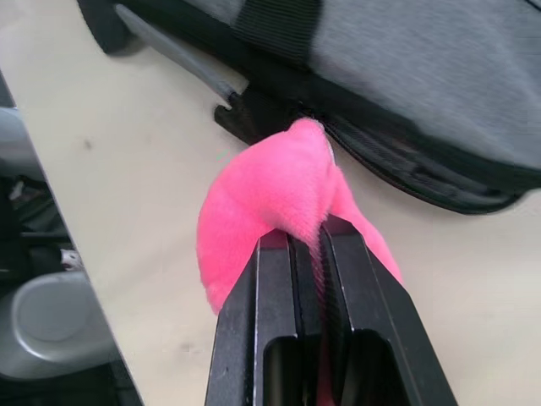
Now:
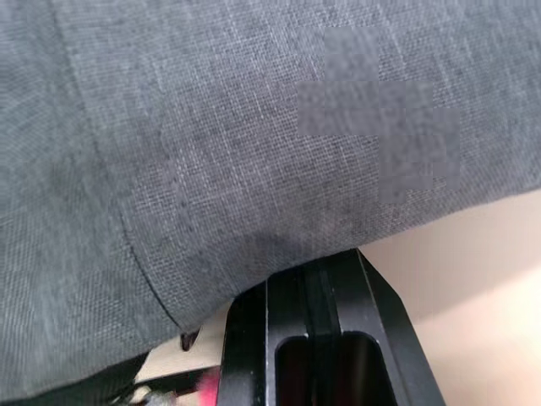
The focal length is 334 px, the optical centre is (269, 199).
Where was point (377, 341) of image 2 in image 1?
on the gripper
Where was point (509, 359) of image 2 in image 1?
out of view
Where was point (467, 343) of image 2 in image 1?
out of view
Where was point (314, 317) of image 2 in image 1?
on the gripper
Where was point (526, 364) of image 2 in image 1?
out of view
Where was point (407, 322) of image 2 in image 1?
on the gripper
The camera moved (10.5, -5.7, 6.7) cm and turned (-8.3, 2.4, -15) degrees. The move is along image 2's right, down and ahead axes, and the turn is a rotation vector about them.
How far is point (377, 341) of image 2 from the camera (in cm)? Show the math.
In image 1: it moves with the camera, so can't triangulate
Depth ≈ 5.7 cm
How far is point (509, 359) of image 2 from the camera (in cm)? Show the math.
In image 1: out of view, so can't triangulate
Depth ≈ 10.5 cm
